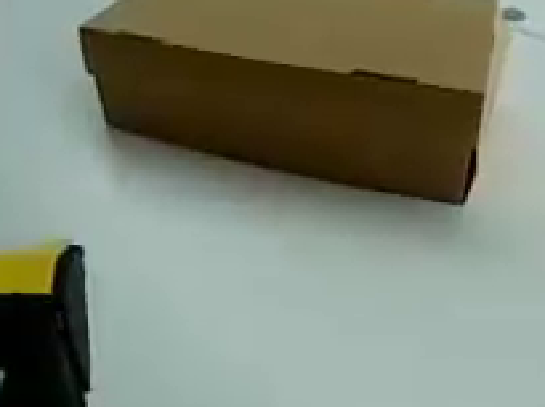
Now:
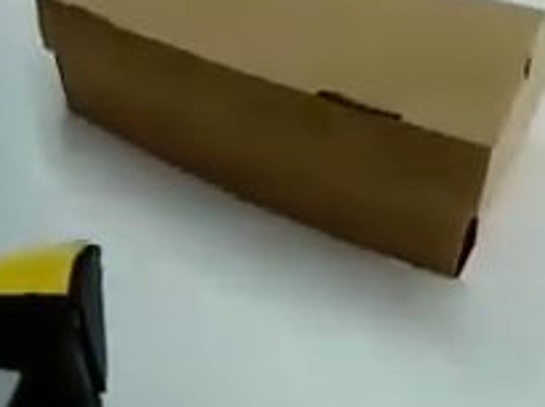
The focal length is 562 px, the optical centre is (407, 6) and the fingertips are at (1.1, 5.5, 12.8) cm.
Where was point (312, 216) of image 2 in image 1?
[333, 173]
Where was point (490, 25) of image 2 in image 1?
[457, 13]
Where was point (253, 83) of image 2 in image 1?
[295, 73]
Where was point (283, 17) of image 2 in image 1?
[301, 24]
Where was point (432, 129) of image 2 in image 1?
[443, 86]
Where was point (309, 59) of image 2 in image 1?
[324, 50]
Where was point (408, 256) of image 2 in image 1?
[416, 192]
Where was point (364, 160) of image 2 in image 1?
[382, 120]
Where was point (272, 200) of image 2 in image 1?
[297, 166]
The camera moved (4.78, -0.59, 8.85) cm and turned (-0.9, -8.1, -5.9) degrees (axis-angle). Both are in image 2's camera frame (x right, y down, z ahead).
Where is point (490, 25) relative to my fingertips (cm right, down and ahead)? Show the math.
Same point in image 1: (457, 13)
Lens distortion: small
Without the rotation = (457, 13) rotated by (0.9, 8.1, 5.9) degrees = (538, 14)
Parallax in x = 538 − 490 = 48 px
Pixels from centre = 538 − 407 = 131 px
Depth = (focal length × move right − pixels from centre × move ahead) ÷ parallax = (562 × 4.78 − 131 × 8.85) ÷ 48 = (2686.36 − 1159.35) ÷ 48 = 1527.01 ÷ 48 = 31.8 cm
Right of the camera = (x − centre x) × depth ÷ focal length = (490 − 407) × 31.8 ÷ 562 = 4.7 cm
Down from the camera = (y − centre y) × depth ÷ focal length = (25 − 6) × 31.8 ÷ 562 = 1.1 cm
From the fingertips = (right, down, depth) − fingertips = (4.7, 1.1, 31.8) − (1.1, 5.5, 12.8) = (3.6, -4.4, 19.0) cm
Is that point where the fingertips would close? no
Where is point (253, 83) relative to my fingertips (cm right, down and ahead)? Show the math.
Same point in image 1: (295, 73)
Lens distortion: small
Without the rotation = (295, 73) rotated by (0.9, 8.1, 5.9) degrees = (370, 55)
Parallax in x = 370 − 253 = 117 px
Pixels from centre = 370 − 407 = -37 px
Depth = (focal length × move right − pixels from centre × move ahead) ÷ parallax = (562 × 4.78 − (-37) × 8.85) ÷ 117 = (2686.36 − (-327.45)) ÷ 117 = 3013.81 ÷ 117 = 25.8 cm
Right of the camera ≈ -7.3 cm
Down from the camera ≈ 3.7 cm
From the fingertips = (right, down, depth) − fingertips = (-7.3, 3.7, 25.8) − (1.1, 5.5, 12.8) = (-8.4, -1.8, 13.0) cm
Is that point where the fingertips would close? no
